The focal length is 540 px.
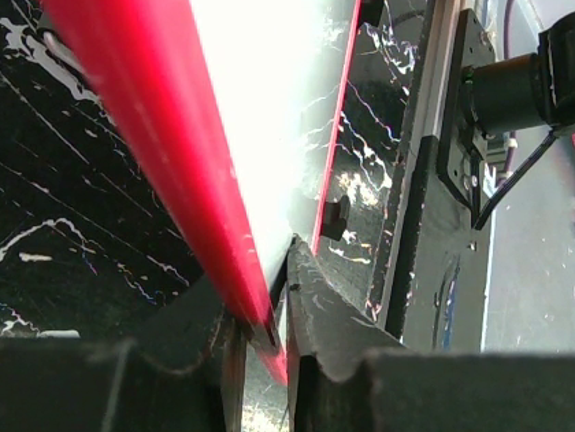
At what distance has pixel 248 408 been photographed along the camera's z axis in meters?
0.26

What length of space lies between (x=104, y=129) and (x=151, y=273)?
6.1cm

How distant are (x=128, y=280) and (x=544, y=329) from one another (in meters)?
0.52

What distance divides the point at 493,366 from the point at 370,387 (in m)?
0.01

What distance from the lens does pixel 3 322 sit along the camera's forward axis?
173 mm

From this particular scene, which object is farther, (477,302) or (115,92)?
(477,302)

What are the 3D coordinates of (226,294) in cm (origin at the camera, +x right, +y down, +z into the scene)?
(-1.0, 1.2, 8.7)

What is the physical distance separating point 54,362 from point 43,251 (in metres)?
0.17

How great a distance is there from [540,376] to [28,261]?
0.18 metres

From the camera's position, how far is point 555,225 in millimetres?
659

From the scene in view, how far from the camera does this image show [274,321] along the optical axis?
0.362ft

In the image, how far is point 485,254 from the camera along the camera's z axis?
480 mm

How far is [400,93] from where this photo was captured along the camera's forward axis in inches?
15.91

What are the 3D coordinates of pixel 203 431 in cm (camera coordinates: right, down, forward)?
(-0.9, 2.3, 5.9)

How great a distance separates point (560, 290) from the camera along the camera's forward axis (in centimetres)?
65.0

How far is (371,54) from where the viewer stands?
1.237 feet

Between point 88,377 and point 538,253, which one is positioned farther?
point 538,253

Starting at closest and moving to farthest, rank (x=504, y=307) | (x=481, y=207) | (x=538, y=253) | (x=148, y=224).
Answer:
1. (x=148, y=224)
2. (x=481, y=207)
3. (x=504, y=307)
4. (x=538, y=253)

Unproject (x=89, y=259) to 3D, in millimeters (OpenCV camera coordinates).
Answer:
(-74, 16, 198)

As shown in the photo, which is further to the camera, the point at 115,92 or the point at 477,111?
the point at 477,111

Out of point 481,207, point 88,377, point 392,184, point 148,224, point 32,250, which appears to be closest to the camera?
point 88,377

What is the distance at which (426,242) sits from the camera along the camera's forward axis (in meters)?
0.40

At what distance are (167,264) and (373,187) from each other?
0.18 m
